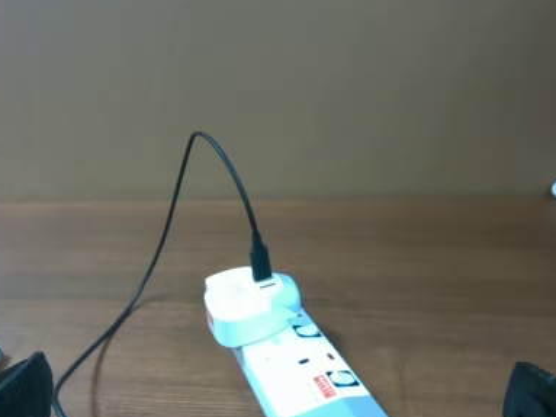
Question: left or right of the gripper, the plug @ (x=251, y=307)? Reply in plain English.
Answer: Should be left.

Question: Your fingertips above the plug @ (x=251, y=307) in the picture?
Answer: No.

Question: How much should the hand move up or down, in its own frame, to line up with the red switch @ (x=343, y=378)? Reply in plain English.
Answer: Shift 162 millimeters down.

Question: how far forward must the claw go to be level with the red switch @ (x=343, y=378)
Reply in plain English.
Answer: 169 millimeters along the approach axis.

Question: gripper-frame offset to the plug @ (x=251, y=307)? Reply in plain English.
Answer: Move the gripper 21 millimeters to the left, 133 millimeters down and 208 millimeters forward.

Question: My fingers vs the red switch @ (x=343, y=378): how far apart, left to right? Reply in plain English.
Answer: Looks like 42 millimeters to the right.

